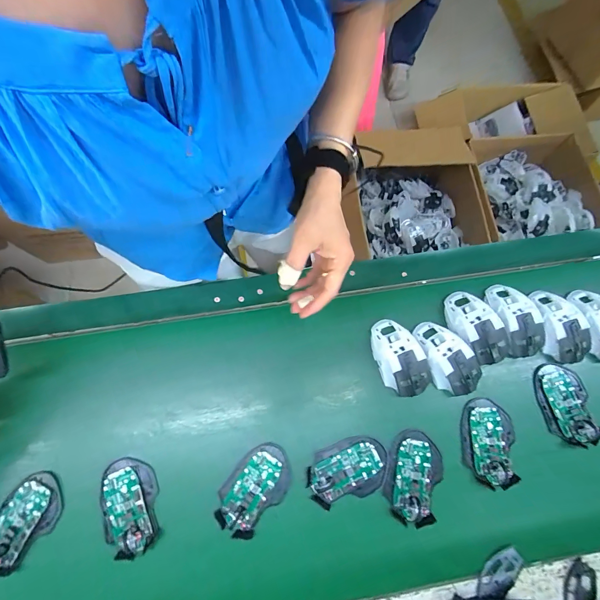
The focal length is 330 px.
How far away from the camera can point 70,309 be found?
51.9cm

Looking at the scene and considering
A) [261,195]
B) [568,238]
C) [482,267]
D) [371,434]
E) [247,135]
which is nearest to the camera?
[247,135]

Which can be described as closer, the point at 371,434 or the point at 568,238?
the point at 371,434

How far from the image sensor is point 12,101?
0.149 metres

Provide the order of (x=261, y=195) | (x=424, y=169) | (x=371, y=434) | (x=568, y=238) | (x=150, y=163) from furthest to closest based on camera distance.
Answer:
(x=424, y=169)
(x=568, y=238)
(x=371, y=434)
(x=261, y=195)
(x=150, y=163)

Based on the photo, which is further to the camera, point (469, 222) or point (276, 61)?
point (469, 222)

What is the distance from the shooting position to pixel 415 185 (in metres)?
1.141

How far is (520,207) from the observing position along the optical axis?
40.42 inches

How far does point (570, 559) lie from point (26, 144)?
2.282 feet

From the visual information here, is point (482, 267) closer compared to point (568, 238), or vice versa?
point (482, 267)

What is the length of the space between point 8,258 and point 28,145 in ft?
4.961

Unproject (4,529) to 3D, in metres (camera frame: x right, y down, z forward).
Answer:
(-0.375, 0.292, 0.418)

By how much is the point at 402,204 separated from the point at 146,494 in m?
1.002

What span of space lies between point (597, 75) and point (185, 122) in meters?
1.903

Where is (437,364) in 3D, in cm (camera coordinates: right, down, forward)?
(19.7, 9.2, 47.2)

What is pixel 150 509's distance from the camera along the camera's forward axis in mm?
437

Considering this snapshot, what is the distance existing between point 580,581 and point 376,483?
11.01 inches

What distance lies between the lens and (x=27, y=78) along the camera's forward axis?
0.145m

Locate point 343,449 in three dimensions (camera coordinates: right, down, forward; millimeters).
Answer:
(61, 209, 460)

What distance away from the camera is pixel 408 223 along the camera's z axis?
1.011 meters

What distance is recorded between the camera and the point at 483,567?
1.399ft

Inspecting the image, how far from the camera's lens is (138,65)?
16.1 cm

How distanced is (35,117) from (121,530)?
1.567ft
